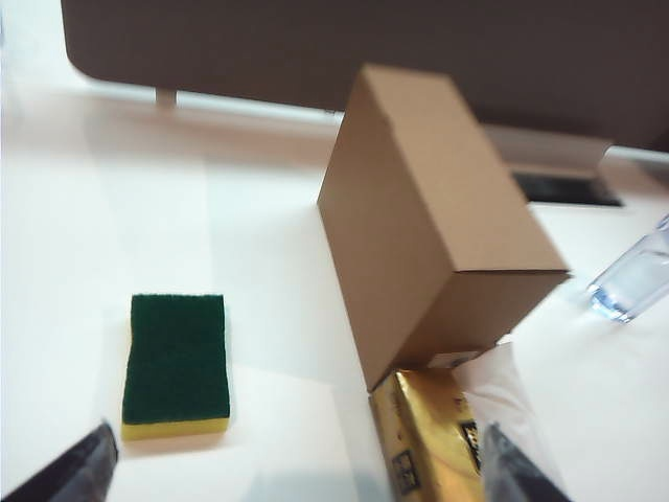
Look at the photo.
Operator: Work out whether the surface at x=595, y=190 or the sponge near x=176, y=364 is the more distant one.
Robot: the surface at x=595, y=190
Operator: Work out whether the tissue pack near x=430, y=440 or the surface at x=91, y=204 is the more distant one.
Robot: the surface at x=91, y=204
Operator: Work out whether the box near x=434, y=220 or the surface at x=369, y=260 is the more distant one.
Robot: the surface at x=369, y=260
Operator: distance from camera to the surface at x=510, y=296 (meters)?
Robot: around 0.324 meters
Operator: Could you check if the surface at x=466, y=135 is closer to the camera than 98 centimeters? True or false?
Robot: true
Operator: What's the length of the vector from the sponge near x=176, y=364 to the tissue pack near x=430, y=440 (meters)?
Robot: around 0.189 meters
